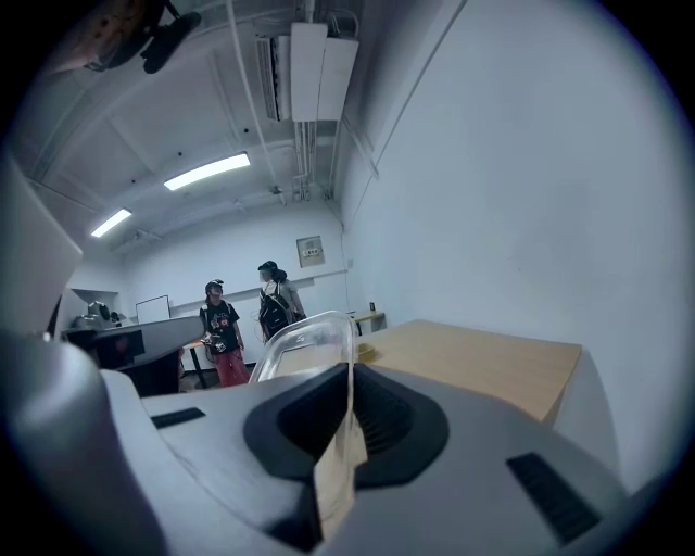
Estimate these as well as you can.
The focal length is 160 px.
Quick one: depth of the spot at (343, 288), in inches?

125.5 in

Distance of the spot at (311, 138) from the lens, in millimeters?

1801 mm

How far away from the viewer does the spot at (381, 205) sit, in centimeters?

148.6 cm

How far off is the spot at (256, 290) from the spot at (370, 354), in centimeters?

291.9 cm

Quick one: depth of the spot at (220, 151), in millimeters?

1701 mm

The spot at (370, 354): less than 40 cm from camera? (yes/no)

no

